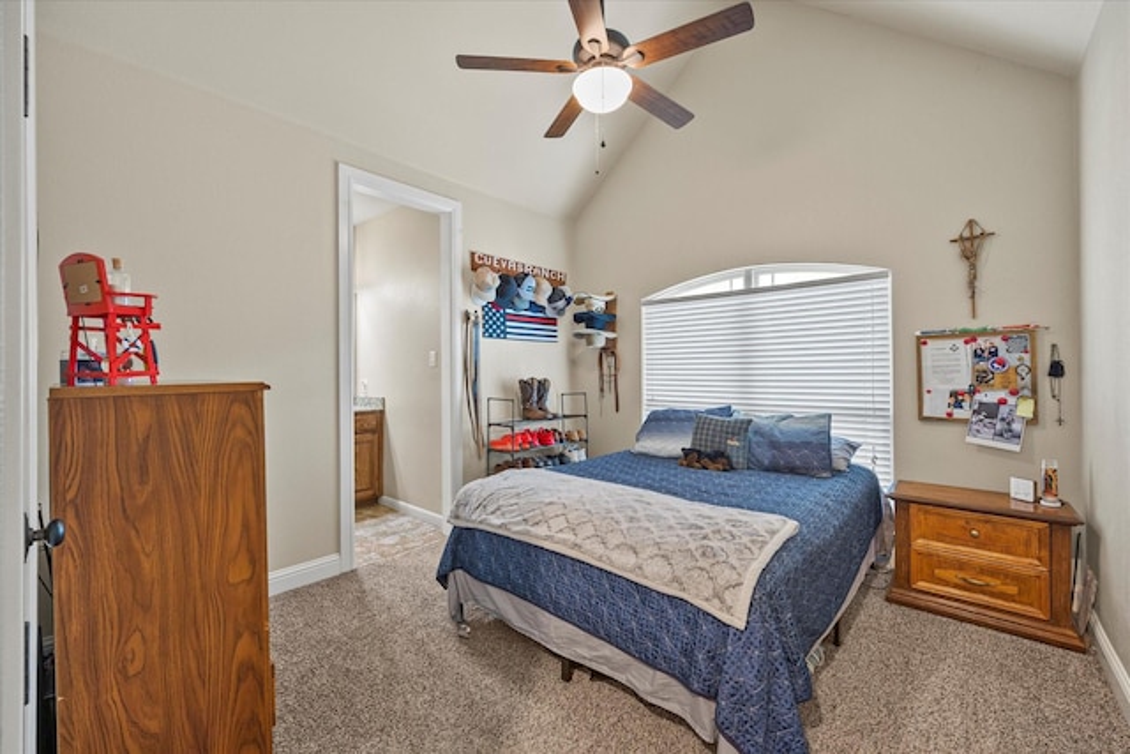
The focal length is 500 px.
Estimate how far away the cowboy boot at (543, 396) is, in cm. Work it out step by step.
Opposite edges: (539, 378), (543, 419)
Physical span ≈ 34.8 cm
Span in pixels = sqrt((543 - 539)^2 + (419 - 378)^2) = 41 px
Distance from the camera = focal length * physical span / span in pixels = 500 * 34.8 / 41 = 424.4 cm
